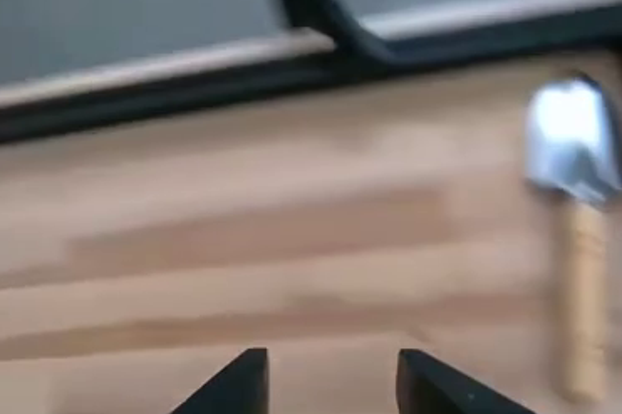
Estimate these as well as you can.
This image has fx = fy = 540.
To line the gripper up with the trowel at (585, 292), it needs to move 13.1 centimeters right.
The remaining forward travel before the fingers are even with the trowel at (585, 292) is 14.3 centimeters.
